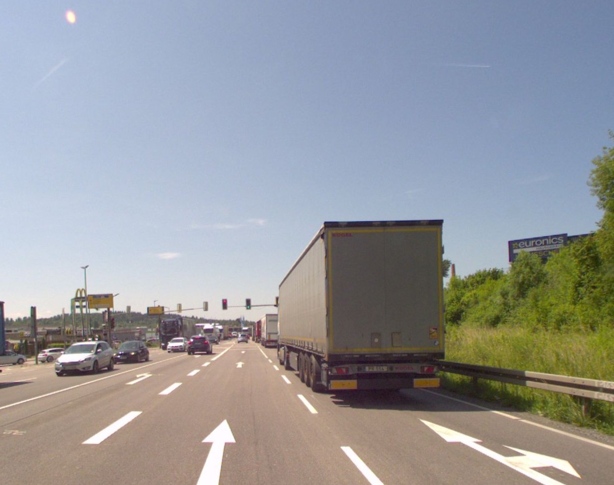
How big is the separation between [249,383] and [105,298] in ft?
119

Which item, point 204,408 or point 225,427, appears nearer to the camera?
point 225,427

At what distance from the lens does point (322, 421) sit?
8.43 meters

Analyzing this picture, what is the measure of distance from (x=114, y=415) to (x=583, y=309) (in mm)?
28543

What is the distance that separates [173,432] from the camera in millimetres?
7189

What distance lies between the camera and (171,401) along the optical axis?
10585 millimetres

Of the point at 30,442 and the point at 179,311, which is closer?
the point at 30,442

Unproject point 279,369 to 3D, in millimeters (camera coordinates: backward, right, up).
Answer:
(-20833, -1252, -5469)

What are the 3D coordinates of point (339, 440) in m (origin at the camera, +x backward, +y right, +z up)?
(-6.84, 0.46, -2.80)

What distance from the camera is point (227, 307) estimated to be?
58.9 meters

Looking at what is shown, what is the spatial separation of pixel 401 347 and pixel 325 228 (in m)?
2.92

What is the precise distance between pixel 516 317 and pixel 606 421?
115 feet

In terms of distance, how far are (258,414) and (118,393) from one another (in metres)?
4.88

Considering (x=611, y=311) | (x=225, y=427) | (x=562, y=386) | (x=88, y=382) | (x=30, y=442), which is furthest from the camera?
(x=611, y=311)

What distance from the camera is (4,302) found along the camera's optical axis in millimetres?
17386

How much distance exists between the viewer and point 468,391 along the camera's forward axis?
1267 centimetres

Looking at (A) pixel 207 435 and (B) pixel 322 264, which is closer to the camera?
(A) pixel 207 435

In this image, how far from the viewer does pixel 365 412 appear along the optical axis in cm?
954

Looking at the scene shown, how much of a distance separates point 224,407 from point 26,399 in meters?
5.34

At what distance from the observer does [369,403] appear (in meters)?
10.6

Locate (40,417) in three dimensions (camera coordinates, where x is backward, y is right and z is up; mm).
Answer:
(-8179, -5081, -3214)

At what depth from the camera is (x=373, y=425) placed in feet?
26.9

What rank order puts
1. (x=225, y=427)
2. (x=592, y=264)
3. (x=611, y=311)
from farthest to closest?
1. (x=592, y=264)
2. (x=611, y=311)
3. (x=225, y=427)
